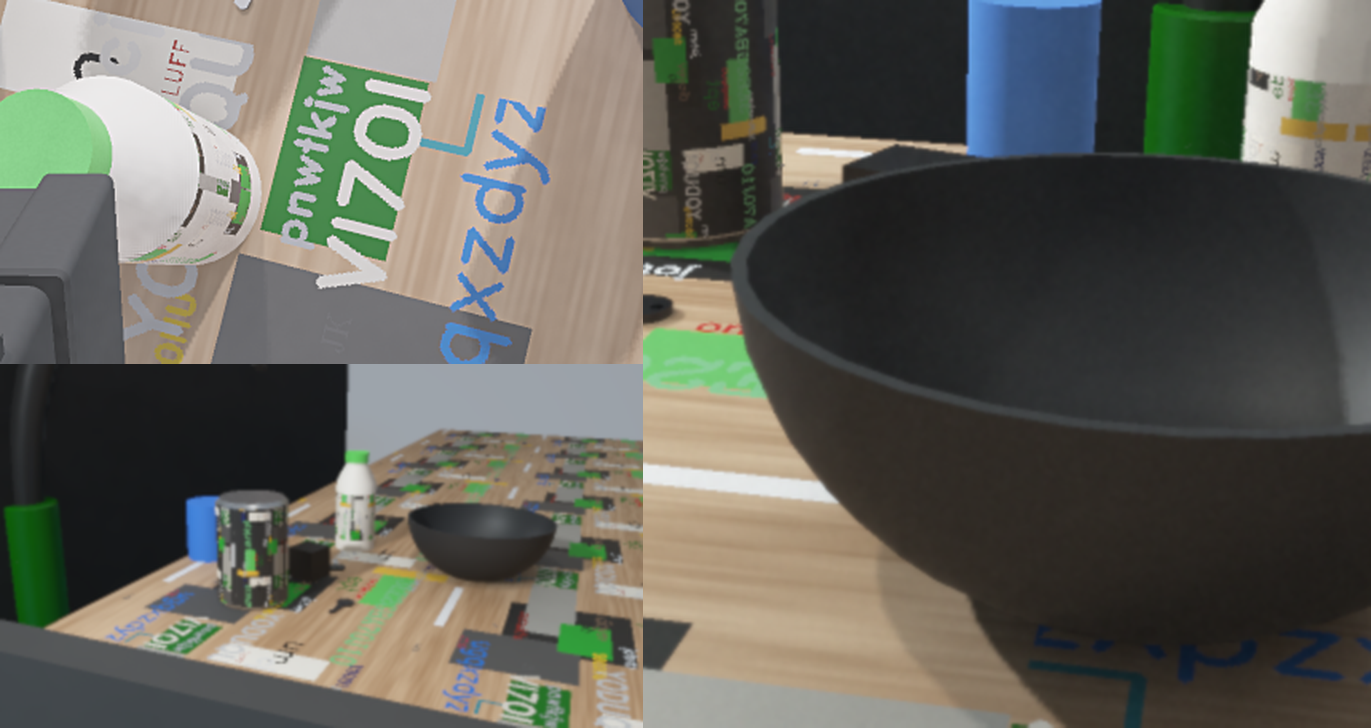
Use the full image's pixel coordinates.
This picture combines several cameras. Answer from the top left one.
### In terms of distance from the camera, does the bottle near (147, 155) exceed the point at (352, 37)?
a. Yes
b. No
b

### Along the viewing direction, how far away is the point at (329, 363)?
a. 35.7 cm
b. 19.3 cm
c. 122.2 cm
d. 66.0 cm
a

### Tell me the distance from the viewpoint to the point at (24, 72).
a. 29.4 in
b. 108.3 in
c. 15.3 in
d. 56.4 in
c

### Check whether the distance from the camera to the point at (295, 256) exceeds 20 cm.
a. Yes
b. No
a

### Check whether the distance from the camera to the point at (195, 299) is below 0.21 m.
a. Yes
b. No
b

